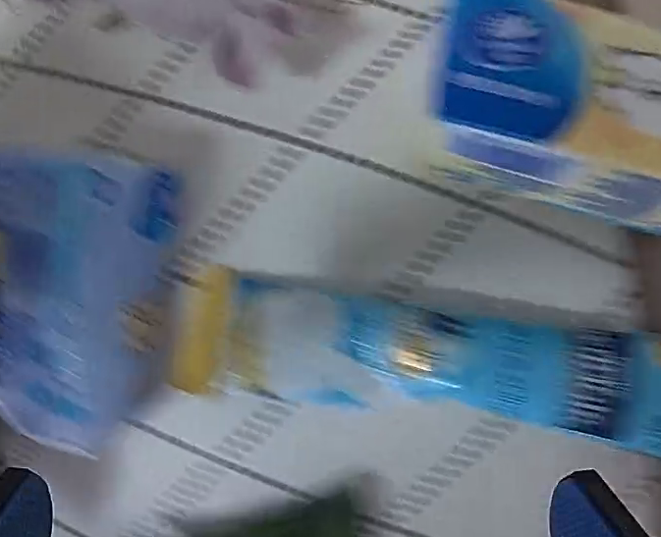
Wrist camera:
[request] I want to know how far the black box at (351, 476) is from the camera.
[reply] There isn't a black box in this view.
[request] Locate the long blue-yellow packet and estimate the distance from the camera (centimetres).
[reply] (452, 367), 17.6 centimetres
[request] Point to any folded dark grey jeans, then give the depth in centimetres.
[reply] No folded dark grey jeans in view, so I can't say.
[request] Where in the image do you see a yellow-blue box, and how far from the camera (in centimetres)?
[reply] (609, 117), 12.8 centimetres
